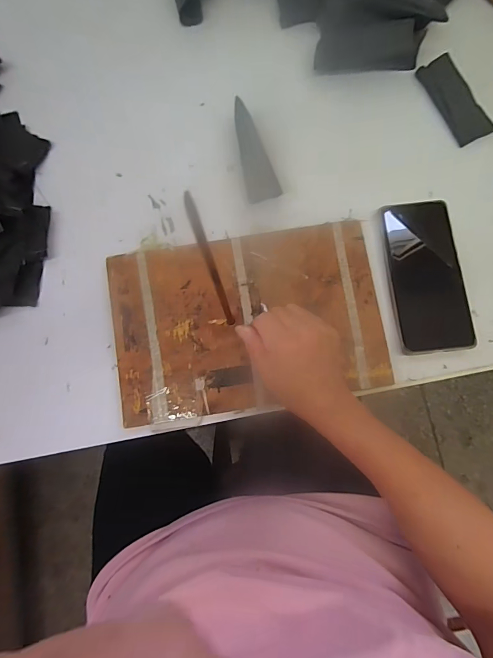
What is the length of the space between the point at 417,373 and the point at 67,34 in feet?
1.913

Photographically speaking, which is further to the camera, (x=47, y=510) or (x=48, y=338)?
(x=47, y=510)

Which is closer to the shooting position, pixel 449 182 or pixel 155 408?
pixel 155 408

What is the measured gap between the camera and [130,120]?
0.427 metres

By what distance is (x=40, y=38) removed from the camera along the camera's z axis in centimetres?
44.7

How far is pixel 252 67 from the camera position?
1.413 feet

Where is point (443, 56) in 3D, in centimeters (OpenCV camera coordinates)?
(22.7, -31.5, 41.4)

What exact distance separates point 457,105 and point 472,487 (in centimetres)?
107.8

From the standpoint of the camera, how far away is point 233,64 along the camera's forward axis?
433 mm

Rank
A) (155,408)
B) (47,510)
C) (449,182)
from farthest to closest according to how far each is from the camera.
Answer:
(47,510)
(449,182)
(155,408)

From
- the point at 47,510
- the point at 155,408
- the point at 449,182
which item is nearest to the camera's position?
the point at 155,408

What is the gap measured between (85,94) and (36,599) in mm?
1316

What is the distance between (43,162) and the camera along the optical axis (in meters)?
0.414

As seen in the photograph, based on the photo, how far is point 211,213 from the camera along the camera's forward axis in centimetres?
40.1

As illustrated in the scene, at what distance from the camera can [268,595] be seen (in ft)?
0.836

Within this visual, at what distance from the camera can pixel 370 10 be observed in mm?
391

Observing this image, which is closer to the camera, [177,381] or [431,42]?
[177,381]

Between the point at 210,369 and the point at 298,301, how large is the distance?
11.5 cm

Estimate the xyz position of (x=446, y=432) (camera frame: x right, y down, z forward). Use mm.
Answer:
(614, 317, 1103)

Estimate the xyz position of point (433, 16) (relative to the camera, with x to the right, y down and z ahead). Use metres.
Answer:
(0.202, -0.338, 0.388)

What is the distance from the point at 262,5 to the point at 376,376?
1.523 ft

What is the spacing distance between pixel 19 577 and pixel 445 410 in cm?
134.3

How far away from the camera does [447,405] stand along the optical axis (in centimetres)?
111.4
